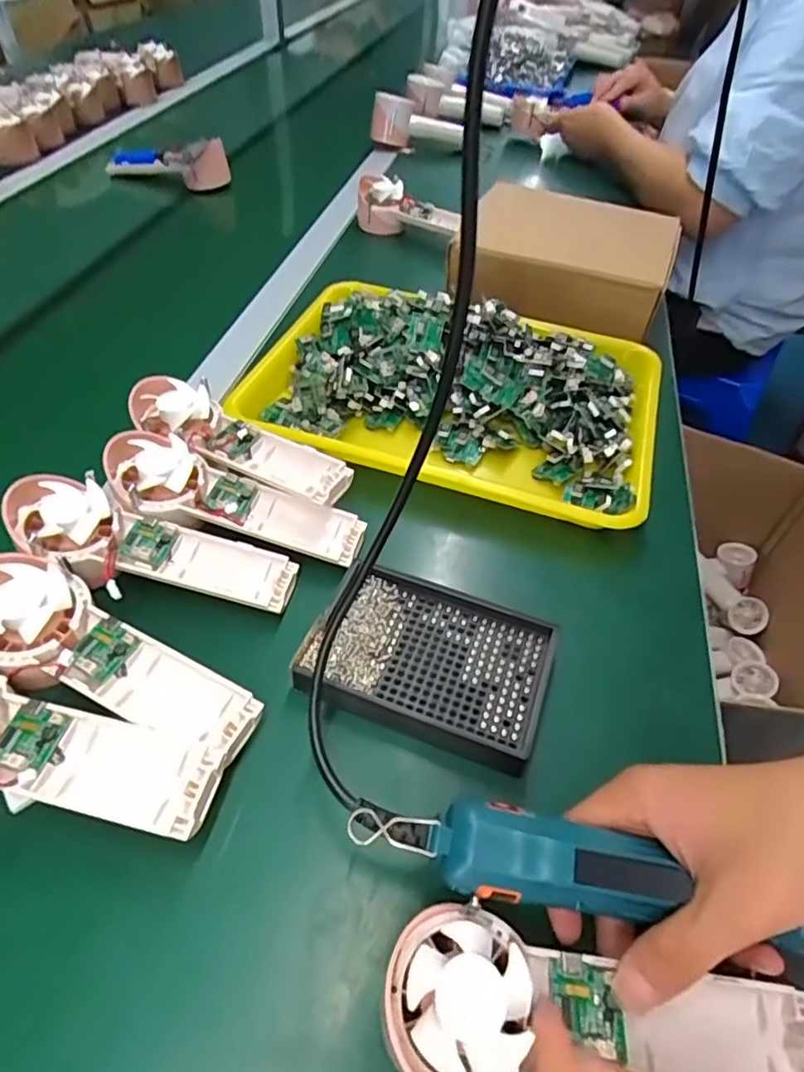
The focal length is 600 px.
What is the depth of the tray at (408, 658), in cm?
35.2
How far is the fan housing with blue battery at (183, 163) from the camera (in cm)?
80.4
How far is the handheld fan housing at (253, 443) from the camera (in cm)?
44.2
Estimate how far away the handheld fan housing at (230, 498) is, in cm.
40.9
